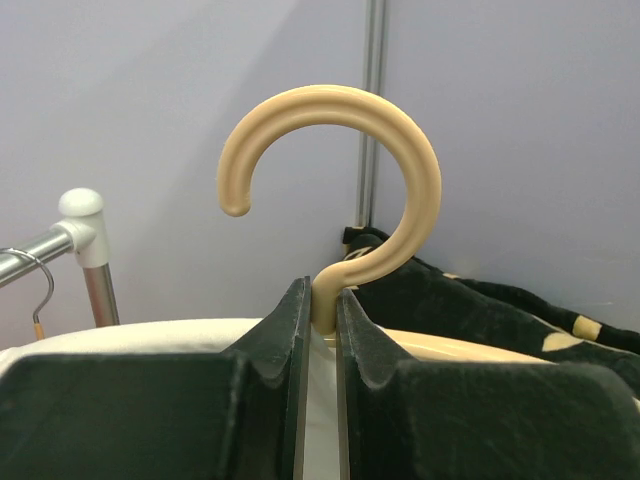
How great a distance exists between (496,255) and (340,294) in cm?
64.4

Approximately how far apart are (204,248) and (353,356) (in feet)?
1.831

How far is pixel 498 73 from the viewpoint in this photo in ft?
1.988

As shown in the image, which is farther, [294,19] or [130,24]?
[294,19]

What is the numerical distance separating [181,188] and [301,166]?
0.229 m

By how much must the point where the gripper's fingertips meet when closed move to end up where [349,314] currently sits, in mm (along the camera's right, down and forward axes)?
(7, 1, -43)

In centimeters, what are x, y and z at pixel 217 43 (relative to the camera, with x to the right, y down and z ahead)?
(-14.4, -26.6, 51.5)

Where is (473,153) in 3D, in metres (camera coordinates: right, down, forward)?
(0.254, -0.155, 0.672)

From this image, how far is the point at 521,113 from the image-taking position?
60.2 centimetres

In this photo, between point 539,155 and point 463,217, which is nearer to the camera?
point 539,155

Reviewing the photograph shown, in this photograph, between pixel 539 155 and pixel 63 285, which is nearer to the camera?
pixel 63 285

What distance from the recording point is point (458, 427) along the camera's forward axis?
0.031m

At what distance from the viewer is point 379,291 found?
26.83 inches

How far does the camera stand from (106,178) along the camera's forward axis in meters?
0.469

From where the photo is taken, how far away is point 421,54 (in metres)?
0.675

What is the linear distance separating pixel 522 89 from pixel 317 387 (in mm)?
613

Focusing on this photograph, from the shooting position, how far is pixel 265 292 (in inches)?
28.84

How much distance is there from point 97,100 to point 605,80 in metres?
0.645

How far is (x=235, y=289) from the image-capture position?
67.7cm

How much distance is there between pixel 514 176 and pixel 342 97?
62.6cm

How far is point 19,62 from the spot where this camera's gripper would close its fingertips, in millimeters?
424

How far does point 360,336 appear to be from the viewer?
92 mm

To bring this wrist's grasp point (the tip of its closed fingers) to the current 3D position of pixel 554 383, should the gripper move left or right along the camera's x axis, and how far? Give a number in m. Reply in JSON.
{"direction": "right", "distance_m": 0.020}

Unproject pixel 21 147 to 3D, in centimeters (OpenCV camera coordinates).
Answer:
(-31.6, -10.0, 40.0)

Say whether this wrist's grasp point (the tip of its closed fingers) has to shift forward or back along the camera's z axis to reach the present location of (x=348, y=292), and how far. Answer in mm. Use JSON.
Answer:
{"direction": "back", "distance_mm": 22}

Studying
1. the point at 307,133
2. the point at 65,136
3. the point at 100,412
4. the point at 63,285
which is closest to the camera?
the point at 100,412

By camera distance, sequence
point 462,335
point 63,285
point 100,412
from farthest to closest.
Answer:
1. point 462,335
2. point 63,285
3. point 100,412
